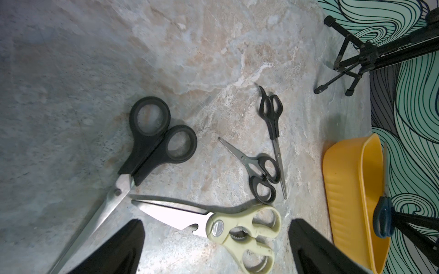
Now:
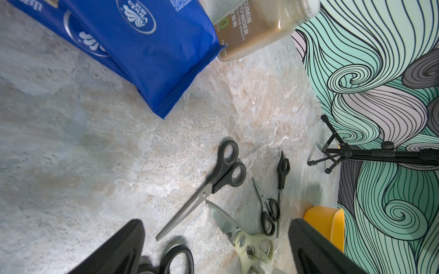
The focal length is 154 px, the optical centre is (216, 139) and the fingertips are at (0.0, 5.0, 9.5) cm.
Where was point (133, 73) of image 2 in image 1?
out of view
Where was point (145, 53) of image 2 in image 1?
out of view
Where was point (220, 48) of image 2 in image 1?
out of view
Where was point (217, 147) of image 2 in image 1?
[125, 116]
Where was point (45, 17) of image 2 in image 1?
out of view
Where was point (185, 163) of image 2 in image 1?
[58, 160]
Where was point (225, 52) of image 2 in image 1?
out of view
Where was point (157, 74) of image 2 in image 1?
out of view
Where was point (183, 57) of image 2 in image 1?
out of view
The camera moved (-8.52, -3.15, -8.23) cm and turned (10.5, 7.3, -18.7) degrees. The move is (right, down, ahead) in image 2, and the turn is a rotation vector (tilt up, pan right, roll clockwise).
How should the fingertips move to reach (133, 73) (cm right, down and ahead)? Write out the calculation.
In image 1: out of view, so can't triangulate
Depth by eye ≈ 11.3 cm
Right of the camera ≈ -6.1 cm
Down from the camera ≈ -4.6 cm
Offset = (right, down, depth) - fingertips = (-6.1, -4.6, 11.3) - (0.0, 5.0, 9.5) = (-6.1, -9.6, 1.8) cm
Is that point where the fingertips would close? no
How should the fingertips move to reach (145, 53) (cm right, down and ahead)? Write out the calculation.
In image 1: out of view, so can't triangulate
Depth by eye ≈ 11.6 cm
Right of the camera ≈ -5.4 cm
Down from the camera ≈ -6.1 cm
Offset = (right, down, depth) - fingertips = (-5.4, -6.1, 11.6) - (0.0, 5.0, 9.5) = (-5.4, -11.1, 2.1) cm
Is that point where the fingertips would close? no
